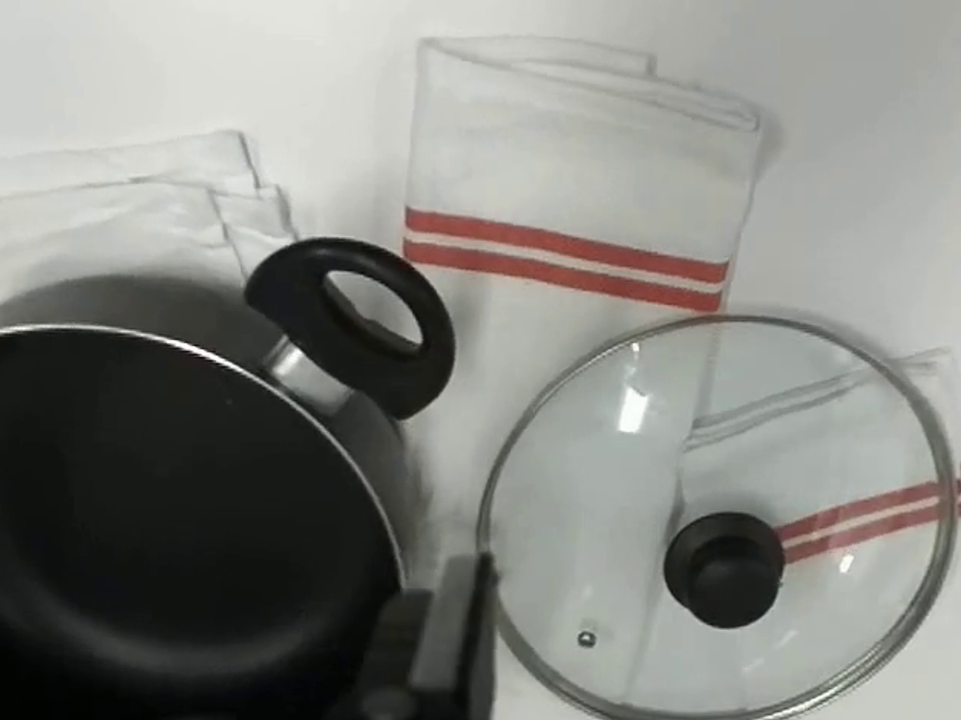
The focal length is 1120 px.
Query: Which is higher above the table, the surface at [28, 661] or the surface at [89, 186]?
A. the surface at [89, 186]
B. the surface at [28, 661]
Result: B
